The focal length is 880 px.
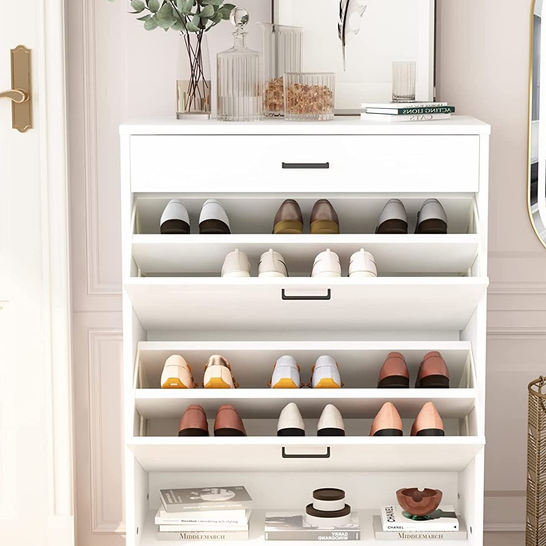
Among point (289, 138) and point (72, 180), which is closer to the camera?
point (289, 138)

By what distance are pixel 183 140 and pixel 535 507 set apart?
146cm

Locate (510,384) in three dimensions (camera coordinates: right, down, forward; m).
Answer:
(0.76, 0.36, 2.79)

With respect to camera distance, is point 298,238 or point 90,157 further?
point 90,157

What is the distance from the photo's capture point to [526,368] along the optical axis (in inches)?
109

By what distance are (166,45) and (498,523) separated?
6.07 feet

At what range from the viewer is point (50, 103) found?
2.66 meters

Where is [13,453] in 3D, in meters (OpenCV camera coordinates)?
(-0.83, 0.58, 2.82)

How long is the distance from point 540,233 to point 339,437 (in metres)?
0.94

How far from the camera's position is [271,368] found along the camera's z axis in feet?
8.17

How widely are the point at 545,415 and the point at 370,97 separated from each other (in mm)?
1076

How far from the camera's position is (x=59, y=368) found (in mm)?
2753

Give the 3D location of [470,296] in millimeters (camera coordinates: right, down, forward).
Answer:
(522, 61, 2308)

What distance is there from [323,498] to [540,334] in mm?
865

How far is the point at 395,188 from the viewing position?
2289 mm

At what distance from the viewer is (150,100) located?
2.71 meters

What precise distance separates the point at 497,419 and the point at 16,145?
1736 mm

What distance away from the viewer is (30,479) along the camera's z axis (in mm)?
2816

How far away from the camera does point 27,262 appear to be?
274 cm

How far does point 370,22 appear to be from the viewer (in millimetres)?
2631
